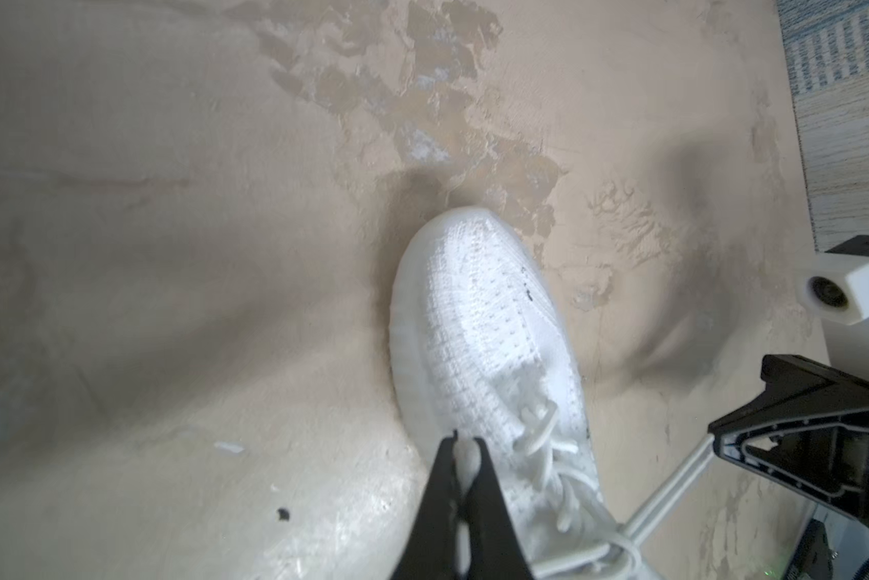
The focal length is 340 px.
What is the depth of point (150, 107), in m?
0.117
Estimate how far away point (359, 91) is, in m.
0.154
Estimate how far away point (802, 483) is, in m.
0.198
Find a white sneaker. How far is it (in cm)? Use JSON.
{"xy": [485, 373], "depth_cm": 13.9}
